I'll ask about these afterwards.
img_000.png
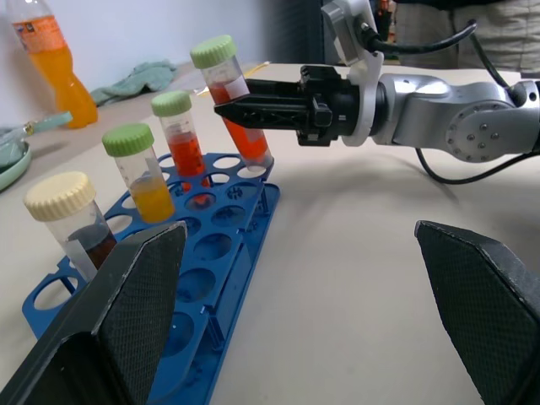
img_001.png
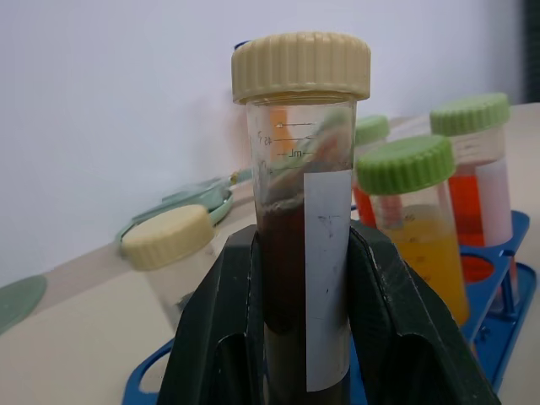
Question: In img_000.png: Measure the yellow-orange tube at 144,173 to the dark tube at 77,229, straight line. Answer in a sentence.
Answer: Between the yellow-orange tube at 144,173 and the dark tube at 77,229, the distance is 69 millimetres.

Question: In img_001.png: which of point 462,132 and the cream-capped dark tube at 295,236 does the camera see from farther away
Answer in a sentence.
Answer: Between point 462,132 and the cream-capped dark tube at 295,236, the more distant from the lens is point 462,132.

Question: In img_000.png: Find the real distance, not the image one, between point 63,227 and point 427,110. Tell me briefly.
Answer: Point 63,227 and point 427,110 sit about 268 millimetres from each other.

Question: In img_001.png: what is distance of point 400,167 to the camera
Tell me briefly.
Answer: The picture puts point 400,167 at a depth of 112 millimetres.

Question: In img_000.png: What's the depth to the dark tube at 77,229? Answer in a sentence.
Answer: Looking through the camera, the dark tube at 77,229 is about 188 millimetres away.

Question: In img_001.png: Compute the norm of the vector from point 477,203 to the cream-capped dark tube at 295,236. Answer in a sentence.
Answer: The estimated distance from the cream-capped dark tube at 295,236 to point 477,203 is 135 millimetres.

